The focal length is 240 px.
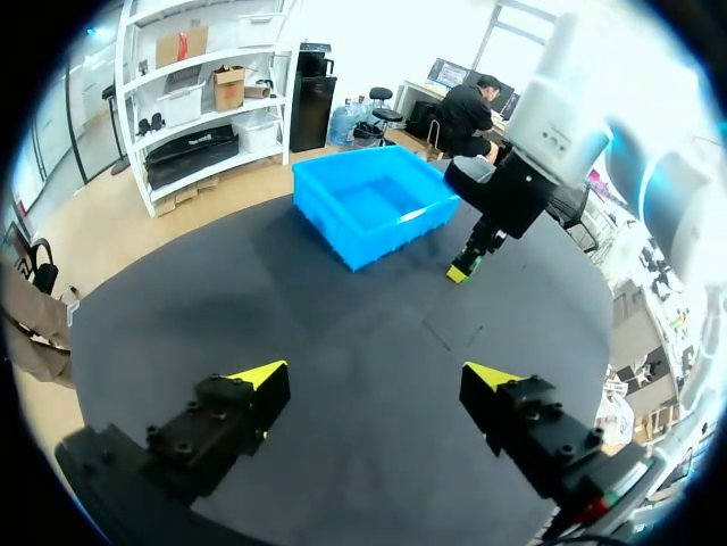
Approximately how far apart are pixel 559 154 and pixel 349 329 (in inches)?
10.63

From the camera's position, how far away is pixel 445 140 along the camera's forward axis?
5.154 feet

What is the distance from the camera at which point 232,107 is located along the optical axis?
94.5 cm

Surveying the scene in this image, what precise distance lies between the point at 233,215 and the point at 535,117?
39.7 cm

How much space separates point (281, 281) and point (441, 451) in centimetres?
26.3

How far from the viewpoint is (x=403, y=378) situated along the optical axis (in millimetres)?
236

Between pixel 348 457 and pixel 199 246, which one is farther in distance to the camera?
pixel 199 246

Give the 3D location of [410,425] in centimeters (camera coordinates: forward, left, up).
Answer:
(20.5, -3.6, -14.8)

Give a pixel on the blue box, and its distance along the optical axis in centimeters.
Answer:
[375, 207], 38.1 centimeters

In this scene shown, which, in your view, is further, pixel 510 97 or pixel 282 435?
pixel 510 97

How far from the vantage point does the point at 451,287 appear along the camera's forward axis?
1.069 ft

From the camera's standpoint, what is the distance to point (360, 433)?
7.54 inches

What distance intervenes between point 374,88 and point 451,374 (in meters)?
2.428

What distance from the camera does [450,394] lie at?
0.773ft

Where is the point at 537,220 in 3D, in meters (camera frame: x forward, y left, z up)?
(0.565, -0.477, 0.169)

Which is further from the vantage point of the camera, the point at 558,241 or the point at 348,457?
the point at 558,241

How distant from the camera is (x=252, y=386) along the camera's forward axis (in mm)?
73

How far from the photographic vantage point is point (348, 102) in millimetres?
1699
